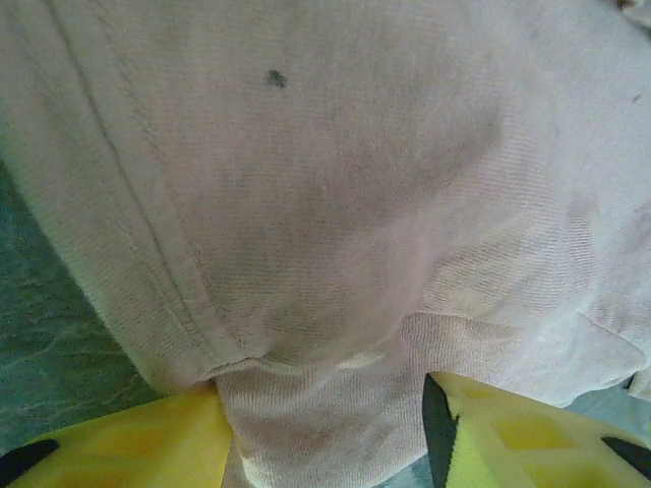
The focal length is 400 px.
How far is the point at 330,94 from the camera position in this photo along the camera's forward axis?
0.079m

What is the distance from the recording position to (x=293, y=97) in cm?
7.6

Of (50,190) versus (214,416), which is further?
(214,416)

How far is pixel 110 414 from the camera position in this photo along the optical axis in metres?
0.079

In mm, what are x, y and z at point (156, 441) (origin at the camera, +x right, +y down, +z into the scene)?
(-29, 34, 69)

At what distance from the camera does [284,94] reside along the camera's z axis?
0.075 meters

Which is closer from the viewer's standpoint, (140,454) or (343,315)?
(140,454)

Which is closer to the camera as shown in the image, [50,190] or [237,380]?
[50,190]

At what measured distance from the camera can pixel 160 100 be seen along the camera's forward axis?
6.6 cm

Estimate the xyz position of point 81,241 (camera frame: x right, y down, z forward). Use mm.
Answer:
(-36, -1, 60)

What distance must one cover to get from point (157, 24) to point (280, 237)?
0.042 m

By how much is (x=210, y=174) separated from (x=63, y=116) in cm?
2.4

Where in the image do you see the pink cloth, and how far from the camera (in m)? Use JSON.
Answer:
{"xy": [326, 183], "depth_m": 0.083}

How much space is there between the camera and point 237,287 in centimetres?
8.2

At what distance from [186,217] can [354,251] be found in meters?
0.037

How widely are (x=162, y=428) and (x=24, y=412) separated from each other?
0.024 m

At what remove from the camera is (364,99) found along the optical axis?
3.24 inches

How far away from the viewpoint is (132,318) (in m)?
0.073
